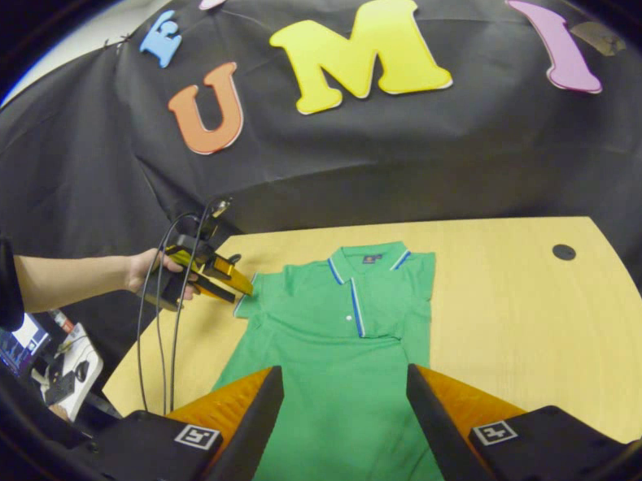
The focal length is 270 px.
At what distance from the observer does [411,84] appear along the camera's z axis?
424 millimetres

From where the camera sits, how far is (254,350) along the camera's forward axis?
0.393m

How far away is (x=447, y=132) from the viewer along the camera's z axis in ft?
1.488

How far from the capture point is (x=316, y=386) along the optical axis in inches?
12.23

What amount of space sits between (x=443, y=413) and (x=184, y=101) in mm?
945

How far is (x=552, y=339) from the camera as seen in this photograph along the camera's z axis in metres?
0.235

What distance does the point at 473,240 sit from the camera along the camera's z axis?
49.5 centimetres

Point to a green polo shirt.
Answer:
[339, 366]

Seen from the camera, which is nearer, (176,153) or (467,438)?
(467,438)

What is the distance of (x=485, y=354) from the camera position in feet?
0.885

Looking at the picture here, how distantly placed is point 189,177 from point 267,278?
525mm

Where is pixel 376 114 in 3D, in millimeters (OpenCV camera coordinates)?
(113, -313, 496)

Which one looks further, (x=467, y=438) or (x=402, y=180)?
(x=402, y=180)

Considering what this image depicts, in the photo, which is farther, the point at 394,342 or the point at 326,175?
the point at 326,175

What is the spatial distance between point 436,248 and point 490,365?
1.027 feet

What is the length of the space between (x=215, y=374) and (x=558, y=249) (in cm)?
72.0

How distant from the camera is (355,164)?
588 mm

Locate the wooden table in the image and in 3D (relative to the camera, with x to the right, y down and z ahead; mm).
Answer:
(551, 341), at (324, 156, 232)

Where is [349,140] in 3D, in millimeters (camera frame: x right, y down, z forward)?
(61, -262, 556)
